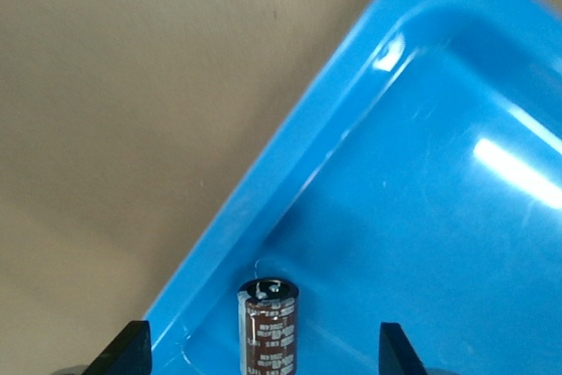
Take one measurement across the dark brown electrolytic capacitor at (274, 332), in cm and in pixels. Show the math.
Physical size: about 2.7 cm
Opposite edges: (239, 332), (297, 332)
Size in pixels = 297 - 239 = 58 px
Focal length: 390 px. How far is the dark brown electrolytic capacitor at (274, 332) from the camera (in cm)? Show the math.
Distance = focal length * physical size / size in pixels = 390 * 2.7 / 58 = 18.2 cm
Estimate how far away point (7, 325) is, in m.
0.25
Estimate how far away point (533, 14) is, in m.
0.13
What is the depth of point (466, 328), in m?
0.19
